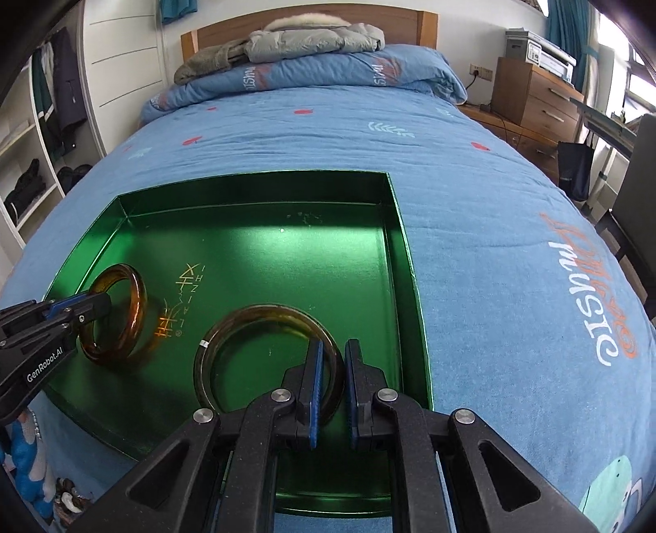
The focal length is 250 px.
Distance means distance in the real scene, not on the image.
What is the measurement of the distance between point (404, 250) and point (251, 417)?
115 mm

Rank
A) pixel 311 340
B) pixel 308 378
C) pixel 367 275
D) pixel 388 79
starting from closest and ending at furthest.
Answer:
1. pixel 308 378
2. pixel 311 340
3. pixel 367 275
4. pixel 388 79

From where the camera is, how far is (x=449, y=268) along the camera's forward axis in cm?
17.2

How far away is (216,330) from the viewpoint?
0.417ft

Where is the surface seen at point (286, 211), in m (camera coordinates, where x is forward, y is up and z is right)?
(0.211, 0.059, -0.041)

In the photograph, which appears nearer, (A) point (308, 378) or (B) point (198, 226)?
(A) point (308, 378)

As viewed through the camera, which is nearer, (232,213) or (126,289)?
(126,289)

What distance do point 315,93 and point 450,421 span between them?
0.907 meters

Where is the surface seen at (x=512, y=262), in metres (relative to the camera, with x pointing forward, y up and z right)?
(0.176, 0.015, 0.152)

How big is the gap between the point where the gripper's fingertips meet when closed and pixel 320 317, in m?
0.024

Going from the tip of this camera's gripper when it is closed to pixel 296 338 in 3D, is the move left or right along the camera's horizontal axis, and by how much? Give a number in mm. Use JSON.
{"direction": "left", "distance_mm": 22}

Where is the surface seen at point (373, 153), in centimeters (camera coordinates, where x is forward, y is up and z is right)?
(31.3, 17.3, 5.4)

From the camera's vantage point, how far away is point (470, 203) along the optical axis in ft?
0.764

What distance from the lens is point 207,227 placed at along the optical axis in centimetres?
20.1

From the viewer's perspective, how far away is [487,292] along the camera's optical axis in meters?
0.157

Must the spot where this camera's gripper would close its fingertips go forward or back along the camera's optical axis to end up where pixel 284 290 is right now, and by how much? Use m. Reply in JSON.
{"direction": "forward", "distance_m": 0.030}

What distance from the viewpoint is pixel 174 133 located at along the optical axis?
1.600ft

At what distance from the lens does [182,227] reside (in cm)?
20.3

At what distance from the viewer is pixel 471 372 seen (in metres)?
0.121

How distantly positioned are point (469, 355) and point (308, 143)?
34.6 centimetres

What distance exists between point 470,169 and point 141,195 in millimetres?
418

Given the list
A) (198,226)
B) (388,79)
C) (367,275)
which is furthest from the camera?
(388,79)

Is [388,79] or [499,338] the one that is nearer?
[499,338]

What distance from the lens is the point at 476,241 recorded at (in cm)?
19.3

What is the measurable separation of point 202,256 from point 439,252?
0.185 meters

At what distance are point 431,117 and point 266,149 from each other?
45.2 centimetres

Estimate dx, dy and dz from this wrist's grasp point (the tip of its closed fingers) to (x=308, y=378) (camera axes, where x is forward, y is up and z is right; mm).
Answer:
(-45, 2, -10)
